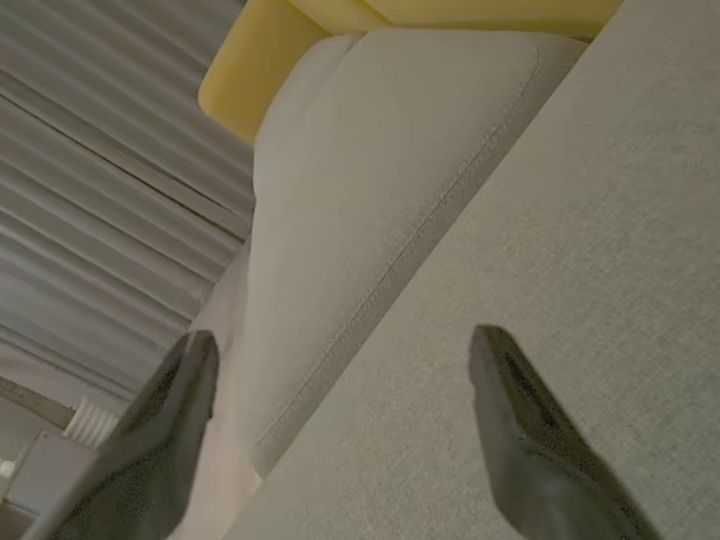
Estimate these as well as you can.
- How far away does the point at <126, 381> sit from the point where this was shot?
- ~12.8 ft.
- How far into the scene is the point at <360, 376>, counting from the camera?
- ~1.4 ft.
- Give me the range from the camera to the point at <217, 486>.
- ~5.7 ft.
- How far does the camera sit from the point at <541, 407>?
- ~0.3 ft.
